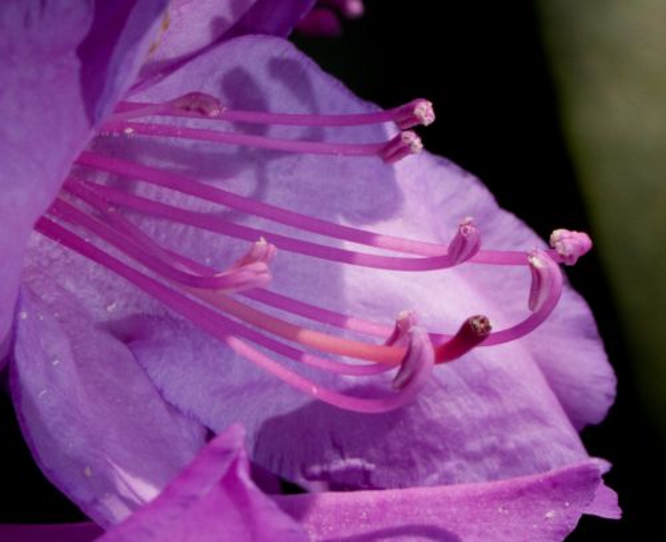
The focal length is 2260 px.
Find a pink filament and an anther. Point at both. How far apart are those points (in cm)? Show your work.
Pink filament: at (285, 216), depth ≈ 15.0 cm
Anther: at (416, 360), depth ≈ 13.9 cm
Difference across the image ≈ 1.2 cm
Depth difference = 15.0 − 13.9 = 1.1 cm
Total distance = √(difference across the image² + depth difference²) = √(1.2² + 1.1²) = 1.6 cm
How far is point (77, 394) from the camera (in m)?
0.143
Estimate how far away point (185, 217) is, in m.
0.151
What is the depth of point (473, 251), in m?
0.146
